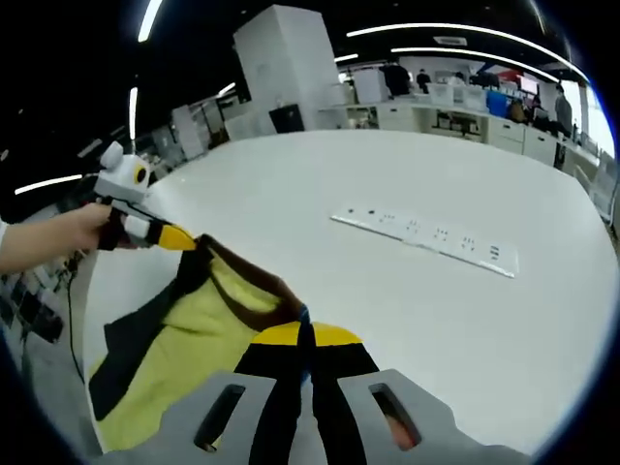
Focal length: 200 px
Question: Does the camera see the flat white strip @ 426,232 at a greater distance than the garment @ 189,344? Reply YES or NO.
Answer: YES.

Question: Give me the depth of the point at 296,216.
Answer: Looks like 0.355 m.

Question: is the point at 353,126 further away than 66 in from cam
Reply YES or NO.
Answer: YES.

